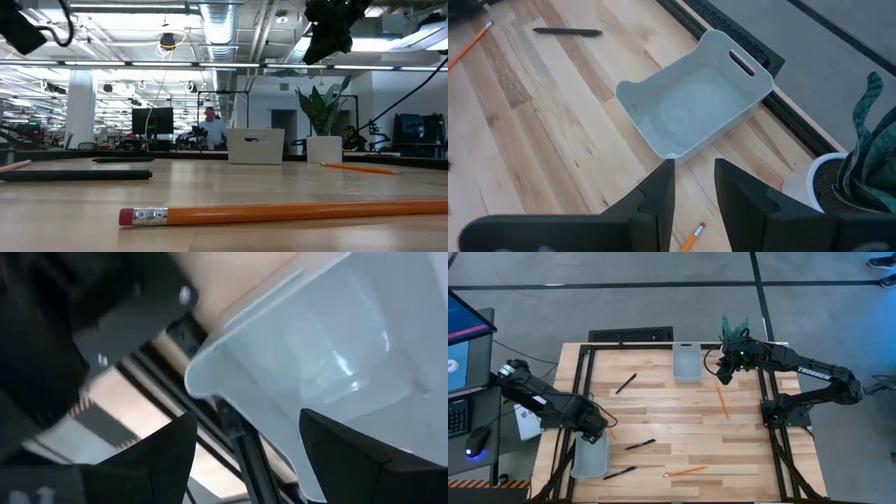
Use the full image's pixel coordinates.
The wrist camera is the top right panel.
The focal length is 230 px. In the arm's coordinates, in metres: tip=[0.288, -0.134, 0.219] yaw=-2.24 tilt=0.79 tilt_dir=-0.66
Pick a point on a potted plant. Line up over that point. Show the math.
Potted plant: pixel (868, 140)
Spot straight below the gripper: (680, 209)
Gap right in the image ≈ 0.168 m
Gap up in the image ≈ 0.047 m
Image right, in the arm's axes = (cos(yaw), sin(yaw)) = (cos(-2.24), sin(-2.24)) = (-0.620, -0.784)
Image up, in the arm's axes = (-sin(yaw), cos(yaw)) = (0.784, -0.620)
Move = gap right × image right + gap up × image up = 0.168 × (-0.620, -0.784) + 0.047 × (0.784, -0.620) = (-0.067, -0.161) m
New position = tip + move = (0.288, -0.134) + (-0.067, -0.161) = (0.221, -0.295) m
Length of the move = √((-0.067)² + (-0.161)²) = 0.174 m
Lined up already (within 0.02 m)? 0.174 ≥ 0.02, so no
